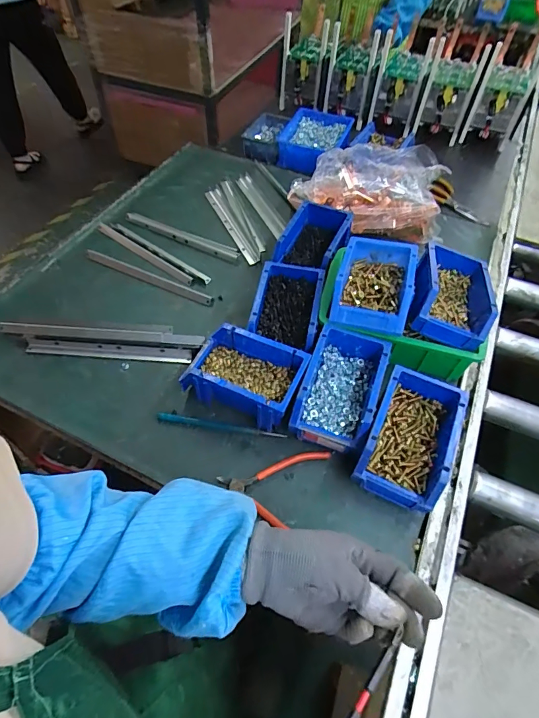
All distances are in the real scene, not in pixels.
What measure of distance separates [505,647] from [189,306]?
2.071 feet

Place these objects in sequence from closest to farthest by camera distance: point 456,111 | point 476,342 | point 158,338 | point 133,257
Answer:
point 476,342 < point 158,338 < point 133,257 < point 456,111

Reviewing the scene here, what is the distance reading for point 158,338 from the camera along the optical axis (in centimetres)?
63.9

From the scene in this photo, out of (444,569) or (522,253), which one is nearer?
(444,569)

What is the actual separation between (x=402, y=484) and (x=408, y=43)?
127.9 cm

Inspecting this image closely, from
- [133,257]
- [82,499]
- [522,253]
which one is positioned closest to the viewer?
[82,499]

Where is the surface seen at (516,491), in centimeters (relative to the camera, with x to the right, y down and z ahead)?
(34.3, 18.4, 55.7)

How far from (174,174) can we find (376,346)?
68.6 centimetres

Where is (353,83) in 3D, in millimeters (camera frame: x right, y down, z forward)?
(214, -707, 1028)

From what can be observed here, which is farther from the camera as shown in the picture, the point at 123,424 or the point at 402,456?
the point at 123,424

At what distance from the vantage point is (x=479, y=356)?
0.56 meters

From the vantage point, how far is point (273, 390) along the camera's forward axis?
0.56 meters

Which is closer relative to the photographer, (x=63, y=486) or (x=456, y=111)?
(x=63, y=486)

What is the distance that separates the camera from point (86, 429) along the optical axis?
560 millimetres

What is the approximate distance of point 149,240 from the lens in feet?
2.68

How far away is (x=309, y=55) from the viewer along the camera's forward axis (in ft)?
3.44

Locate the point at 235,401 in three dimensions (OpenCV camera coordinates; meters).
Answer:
(-0.048, 0.060, 0.561)

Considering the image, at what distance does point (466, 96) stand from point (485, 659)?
1.15 meters

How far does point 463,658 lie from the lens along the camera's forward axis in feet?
1.43

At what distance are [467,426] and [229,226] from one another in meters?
0.59

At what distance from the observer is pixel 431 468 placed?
0.50m

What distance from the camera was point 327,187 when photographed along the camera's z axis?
32.54 inches

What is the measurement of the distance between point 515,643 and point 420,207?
2.249 feet
